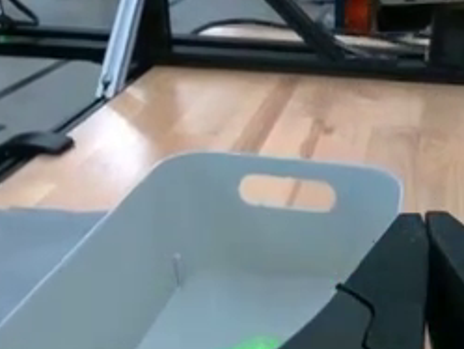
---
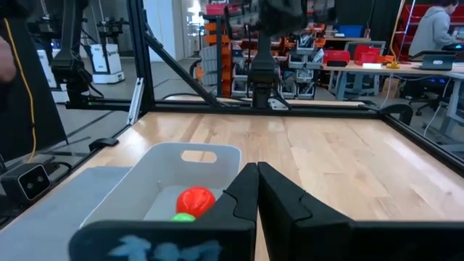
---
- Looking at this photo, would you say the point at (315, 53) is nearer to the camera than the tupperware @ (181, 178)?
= No
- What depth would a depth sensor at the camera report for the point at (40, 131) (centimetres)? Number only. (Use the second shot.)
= 225.8
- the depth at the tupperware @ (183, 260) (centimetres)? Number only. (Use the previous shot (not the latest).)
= 38.8
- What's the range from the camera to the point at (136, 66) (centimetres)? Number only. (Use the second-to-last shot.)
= 76.0
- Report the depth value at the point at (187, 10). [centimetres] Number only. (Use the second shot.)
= 458.3
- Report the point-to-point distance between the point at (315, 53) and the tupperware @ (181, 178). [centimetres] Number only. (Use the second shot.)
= 218.8
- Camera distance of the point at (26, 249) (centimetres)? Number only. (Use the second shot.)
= 27.4
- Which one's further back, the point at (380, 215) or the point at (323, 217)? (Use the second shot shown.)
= point at (380, 215)
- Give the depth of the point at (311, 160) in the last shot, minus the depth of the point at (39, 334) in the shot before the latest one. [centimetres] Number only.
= 22.2
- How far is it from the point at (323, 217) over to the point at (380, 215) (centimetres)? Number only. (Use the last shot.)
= 35.7
